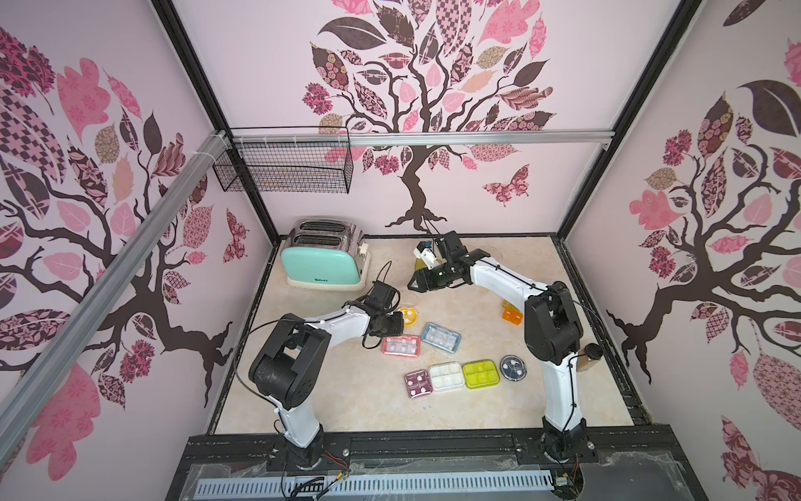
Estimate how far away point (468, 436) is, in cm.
78.5
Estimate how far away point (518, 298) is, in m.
0.59
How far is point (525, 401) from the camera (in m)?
0.84
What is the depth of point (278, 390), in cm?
47.1
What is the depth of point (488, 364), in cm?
89.0
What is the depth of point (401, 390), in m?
0.85
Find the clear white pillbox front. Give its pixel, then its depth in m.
(448, 376), 0.869 m
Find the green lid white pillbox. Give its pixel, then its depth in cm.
(482, 374), 86.4 cm
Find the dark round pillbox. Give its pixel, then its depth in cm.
(512, 367), 88.2 cm
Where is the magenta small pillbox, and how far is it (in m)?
(418, 385), 0.840 m
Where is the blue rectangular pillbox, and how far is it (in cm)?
(437, 336), 93.9 cm
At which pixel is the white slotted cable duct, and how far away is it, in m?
(278, 485), 0.707 m
